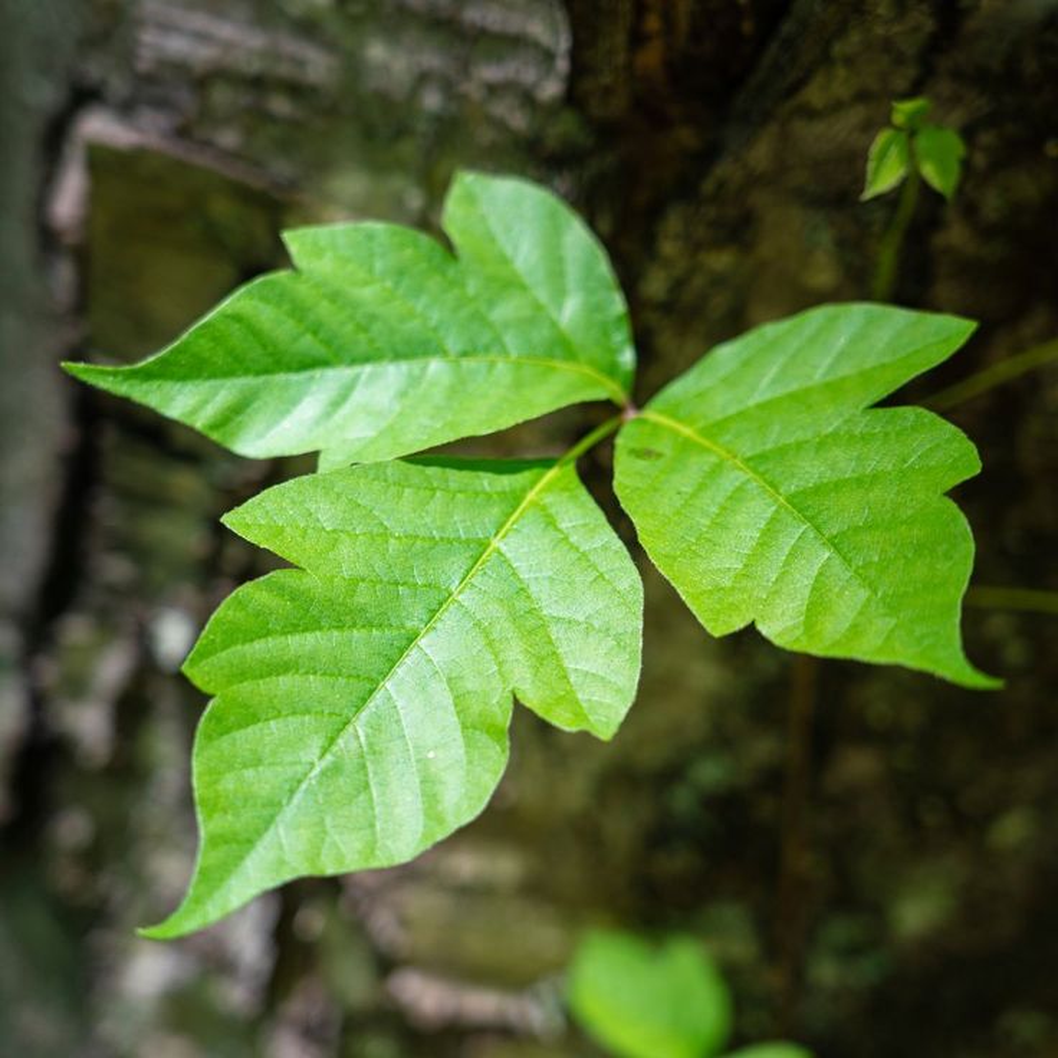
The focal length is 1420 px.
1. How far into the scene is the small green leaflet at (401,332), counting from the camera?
I'd estimate 7.9 in.
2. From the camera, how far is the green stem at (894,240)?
It's roughly 8.8 in from the lens.
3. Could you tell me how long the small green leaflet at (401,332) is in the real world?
3.1 in or so.
